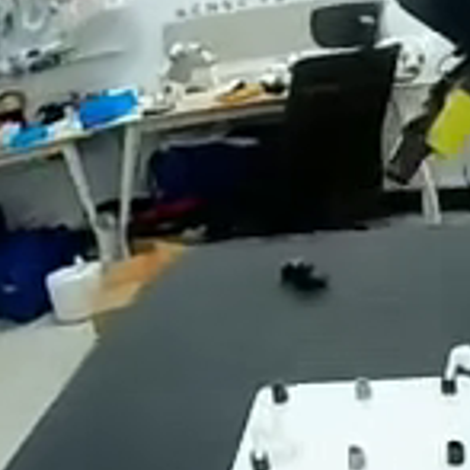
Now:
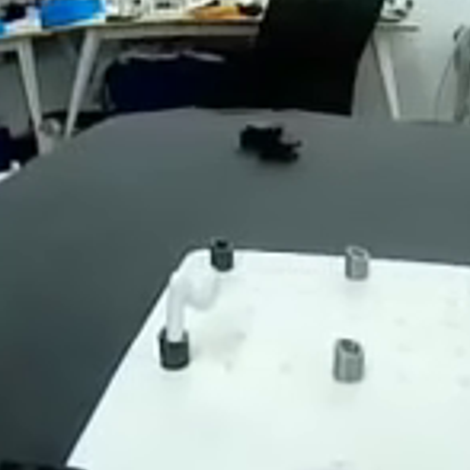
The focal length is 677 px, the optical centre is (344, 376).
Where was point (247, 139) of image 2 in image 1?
[287, 274]
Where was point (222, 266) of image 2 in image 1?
[280, 400]
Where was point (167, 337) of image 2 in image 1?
[255, 456]
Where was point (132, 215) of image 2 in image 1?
[214, 359]
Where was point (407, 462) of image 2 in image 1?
out of view
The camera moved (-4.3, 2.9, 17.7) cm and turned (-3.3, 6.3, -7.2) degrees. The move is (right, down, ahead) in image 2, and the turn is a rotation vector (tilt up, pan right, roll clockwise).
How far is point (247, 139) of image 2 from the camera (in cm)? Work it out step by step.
Same point in image 1: (287, 274)
Lens distortion: too large to triangulate
Depth ≈ 51.1 cm
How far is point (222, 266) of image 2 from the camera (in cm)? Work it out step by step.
Same point in image 1: (280, 400)
Lens distortion: small
With the camera's turn undone = (280, 400) rotated by (3.3, -6.3, 7.2) degrees = (204, 348)
Parallax in y = 348 - 266 = 82 px
Pixels from centre = 348 - 376 = -28 px
Depth = (focal length · move down - pixels from centre · move ahead) / parallax = (677 · 2.9 - (-28) · 17.7) / 82 = (1963.3 - (-495.6)) / 82 = 2458.9 / 82 = 30.0 cm
